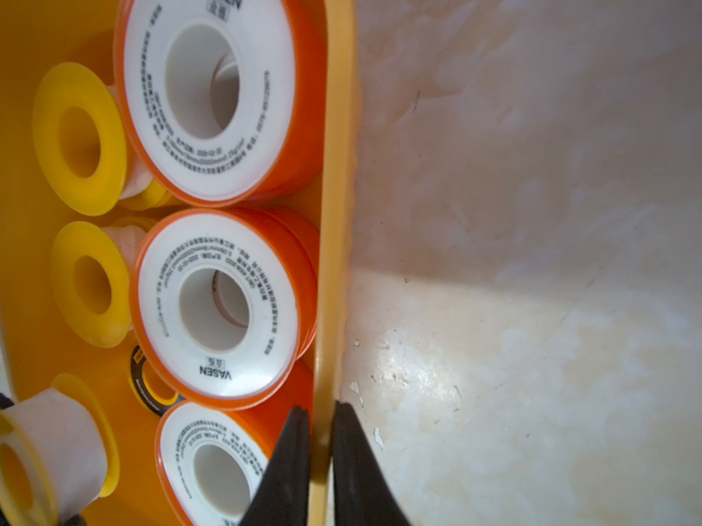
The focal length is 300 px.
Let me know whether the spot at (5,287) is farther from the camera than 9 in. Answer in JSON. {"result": false}
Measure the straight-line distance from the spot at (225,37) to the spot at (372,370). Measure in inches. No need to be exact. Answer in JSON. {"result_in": 6}
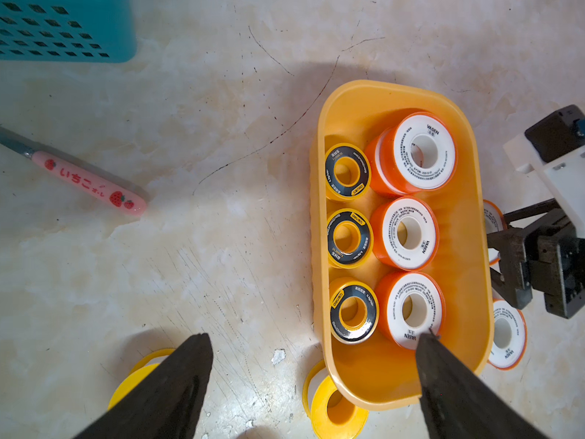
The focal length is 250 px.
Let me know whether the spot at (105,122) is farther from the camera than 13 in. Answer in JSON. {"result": false}
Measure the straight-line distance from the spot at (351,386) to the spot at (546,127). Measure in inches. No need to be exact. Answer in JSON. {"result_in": 10}
